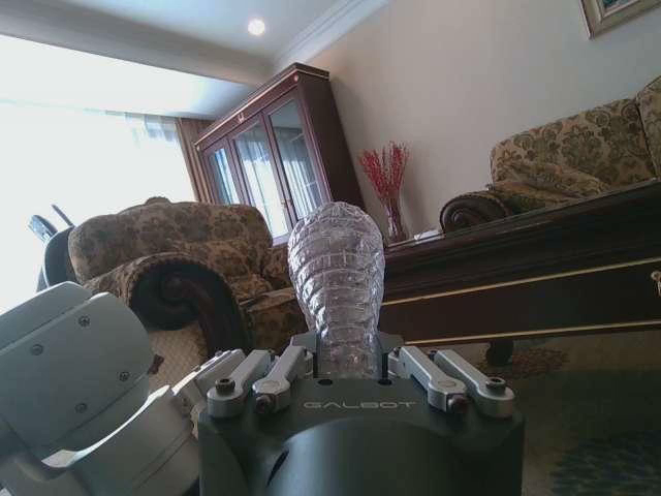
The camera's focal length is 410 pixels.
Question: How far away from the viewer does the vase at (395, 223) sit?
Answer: 3.0 metres.

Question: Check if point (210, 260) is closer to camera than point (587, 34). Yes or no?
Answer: Yes.

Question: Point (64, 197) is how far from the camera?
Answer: 3.2 metres.

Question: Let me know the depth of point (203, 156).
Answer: 4.0 metres.

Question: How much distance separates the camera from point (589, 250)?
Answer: 0.6 metres.

